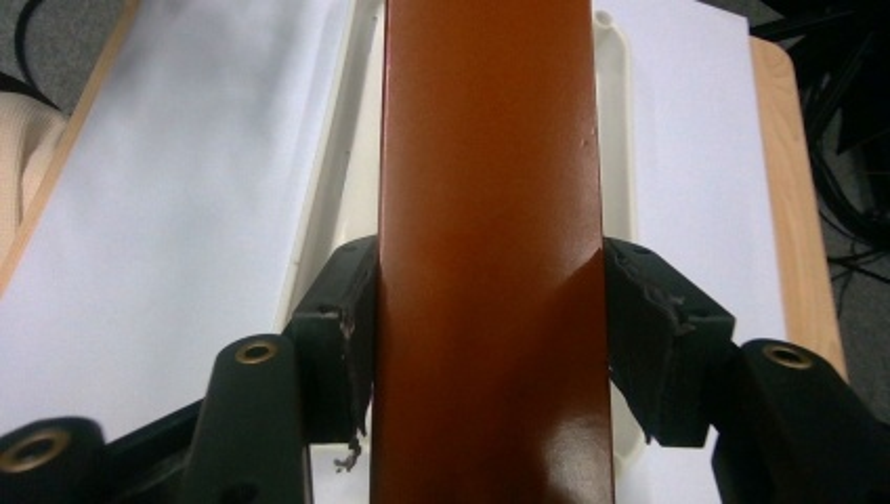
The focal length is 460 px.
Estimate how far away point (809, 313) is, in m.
0.378
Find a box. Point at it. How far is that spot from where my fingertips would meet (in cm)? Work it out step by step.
Where the fingertips would meet: pixel (480, 278), depth: about 11.2 cm
Box: pixel (488, 261), depth: about 8.5 cm
Ahead = object depth - fingertip depth = 8.5 - 11.2 = -2.7 cm
Right of the fingertips: about -0.1 cm
Down from the fingertips: about -0.5 cm
Total distance = sqrt(ahead^2 + right^2 + down^2) = sqrt((-2.7)^2 + (-0.1)^2 + (-0.5)^2) = 2.7 cm
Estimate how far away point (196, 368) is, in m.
0.245
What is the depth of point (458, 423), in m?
0.081
